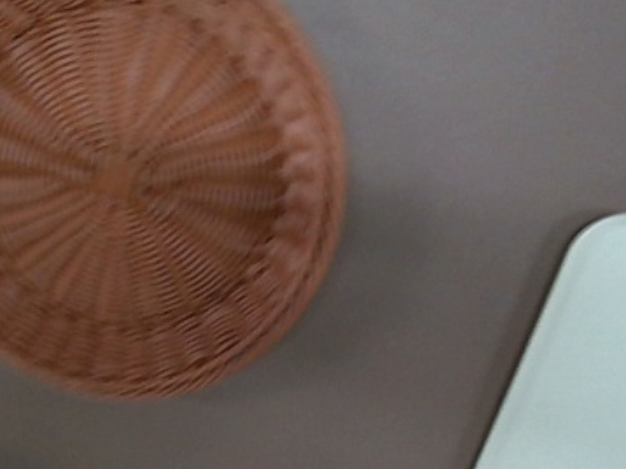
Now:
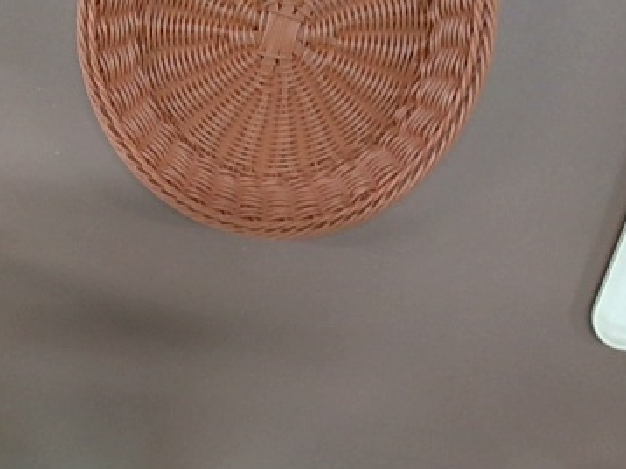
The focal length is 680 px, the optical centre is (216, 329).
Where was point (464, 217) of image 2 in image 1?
[324, 384]
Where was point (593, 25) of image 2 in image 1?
[466, 198]
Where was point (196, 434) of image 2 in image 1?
out of view
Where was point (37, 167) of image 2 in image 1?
out of view
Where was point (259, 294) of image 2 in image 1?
[102, 440]
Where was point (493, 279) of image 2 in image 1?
[356, 450]
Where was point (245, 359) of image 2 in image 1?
out of view
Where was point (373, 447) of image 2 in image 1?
out of view
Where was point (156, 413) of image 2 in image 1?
out of view
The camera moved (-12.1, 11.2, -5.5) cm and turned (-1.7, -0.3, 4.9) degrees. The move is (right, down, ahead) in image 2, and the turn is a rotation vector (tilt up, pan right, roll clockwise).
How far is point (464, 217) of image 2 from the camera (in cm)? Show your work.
Same point in image 1: (324, 384)
Lens distortion: small
With the camera's turn undone = (324, 384) rotated by (1.7, 0.3, -4.9) degrees = (331, 354)
Parallax in y = 354 - 217 = 137 px
Pixels from centre = 354 - 329 = 25 px
Depth = (focal length * move down - pixels from centre * move ahead) / parallax = (680 * 11.2 - 25 * (-5.5)) / 137 = (7616 - (-137.5)) / 137 = 7753.5 / 137 = 56.6 cm
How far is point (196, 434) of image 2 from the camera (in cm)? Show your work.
Same point in image 1: out of view, so can't triangulate
Depth ~ 67.3 cm
